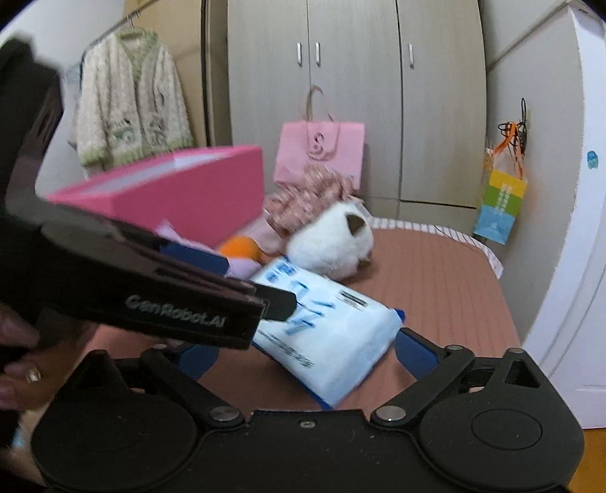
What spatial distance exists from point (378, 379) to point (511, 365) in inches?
4.52

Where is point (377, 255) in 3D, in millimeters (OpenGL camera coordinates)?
(86, 16, -333)

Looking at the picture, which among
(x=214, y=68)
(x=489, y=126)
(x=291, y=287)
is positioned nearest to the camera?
(x=291, y=287)

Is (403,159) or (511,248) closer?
(511,248)

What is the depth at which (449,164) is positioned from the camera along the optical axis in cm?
96.8

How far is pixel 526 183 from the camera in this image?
1.720 ft

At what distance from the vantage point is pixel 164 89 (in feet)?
3.240

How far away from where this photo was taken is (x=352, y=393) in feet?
0.543

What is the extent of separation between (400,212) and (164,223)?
1026 mm

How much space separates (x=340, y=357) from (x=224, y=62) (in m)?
1.519

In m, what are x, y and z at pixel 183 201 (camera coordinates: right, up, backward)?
(-0.134, 0.073, -0.282)

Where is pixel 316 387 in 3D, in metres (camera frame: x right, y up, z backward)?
(0.006, -0.070, -0.157)

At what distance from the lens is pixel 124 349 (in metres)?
0.191

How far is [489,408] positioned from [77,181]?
190.9 centimetres

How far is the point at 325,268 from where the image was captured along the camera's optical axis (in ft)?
0.814

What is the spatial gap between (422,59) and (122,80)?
1.205 m

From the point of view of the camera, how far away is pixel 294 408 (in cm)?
15.7

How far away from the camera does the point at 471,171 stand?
95.6 cm

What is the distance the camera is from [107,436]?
0.133 feet

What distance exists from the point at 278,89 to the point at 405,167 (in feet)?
1.959

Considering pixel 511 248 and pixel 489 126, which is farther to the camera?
pixel 489 126

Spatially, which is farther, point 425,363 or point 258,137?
point 258,137

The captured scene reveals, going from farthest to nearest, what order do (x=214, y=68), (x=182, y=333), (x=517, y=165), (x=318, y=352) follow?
(x=214, y=68) → (x=517, y=165) → (x=318, y=352) → (x=182, y=333)
